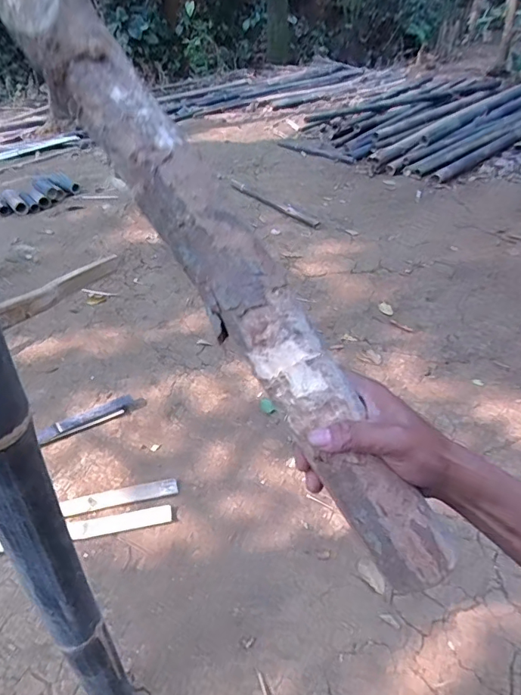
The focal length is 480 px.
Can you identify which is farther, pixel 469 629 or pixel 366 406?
pixel 469 629

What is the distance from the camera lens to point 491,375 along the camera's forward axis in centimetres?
210.4

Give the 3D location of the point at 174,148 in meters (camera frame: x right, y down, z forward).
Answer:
(-0.066, -0.151, 0.353)

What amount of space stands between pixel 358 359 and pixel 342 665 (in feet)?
3.96

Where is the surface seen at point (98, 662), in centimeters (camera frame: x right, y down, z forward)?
(-31.8, 61.4, 92.5)

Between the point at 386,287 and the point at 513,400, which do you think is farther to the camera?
the point at 386,287

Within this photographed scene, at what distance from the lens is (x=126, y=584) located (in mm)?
1412

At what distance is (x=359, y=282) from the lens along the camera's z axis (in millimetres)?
2562

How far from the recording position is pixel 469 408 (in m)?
1.97

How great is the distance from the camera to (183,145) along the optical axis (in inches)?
14.10

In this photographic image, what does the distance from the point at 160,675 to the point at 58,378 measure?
122.4cm

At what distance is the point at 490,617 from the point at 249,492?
0.75 meters

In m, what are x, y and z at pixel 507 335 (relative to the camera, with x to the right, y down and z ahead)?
(1.108, -0.057, 2.258)

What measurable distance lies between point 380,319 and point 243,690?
64.46 inches

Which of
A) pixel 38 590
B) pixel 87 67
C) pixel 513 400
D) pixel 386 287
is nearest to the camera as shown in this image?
pixel 87 67

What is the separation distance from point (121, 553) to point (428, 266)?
2124 millimetres

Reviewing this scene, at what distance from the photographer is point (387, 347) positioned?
2.21 meters

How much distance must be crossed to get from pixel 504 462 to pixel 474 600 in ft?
1.78

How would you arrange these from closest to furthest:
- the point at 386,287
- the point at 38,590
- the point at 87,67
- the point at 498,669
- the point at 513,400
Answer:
the point at 87,67 → the point at 38,590 → the point at 498,669 → the point at 513,400 → the point at 386,287

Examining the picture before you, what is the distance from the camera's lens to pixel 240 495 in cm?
159.9

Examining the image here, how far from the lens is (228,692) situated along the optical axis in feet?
4.07

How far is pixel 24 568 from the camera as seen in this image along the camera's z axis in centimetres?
65.2

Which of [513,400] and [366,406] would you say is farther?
[513,400]
